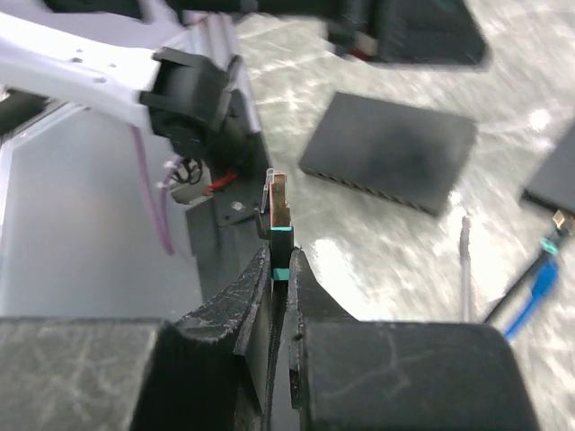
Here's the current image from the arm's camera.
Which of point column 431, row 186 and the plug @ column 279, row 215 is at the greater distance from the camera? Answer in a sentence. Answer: Measured from the camera, the farther of point column 431, row 186 and the plug @ column 279, row 215 is point column 431, row 186.
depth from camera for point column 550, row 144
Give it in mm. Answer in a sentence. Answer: In camera coordinates, point column 550, row 144 has a depth of 326 millimetres.
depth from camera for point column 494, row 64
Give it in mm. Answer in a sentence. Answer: Point column 494, row 64 appears at a camera distance of 374 millimetres.
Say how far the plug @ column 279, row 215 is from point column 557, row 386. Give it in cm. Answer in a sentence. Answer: Going straight from the plug @ column 279, row 215 to point column 557, row 386 covers 27.4 centimetres.
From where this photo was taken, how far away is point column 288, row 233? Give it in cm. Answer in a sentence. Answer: Seen from the camera, point column 288, row 233 lies at a depth of 13.7 centimetres.
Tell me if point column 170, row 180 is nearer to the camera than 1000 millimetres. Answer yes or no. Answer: yes
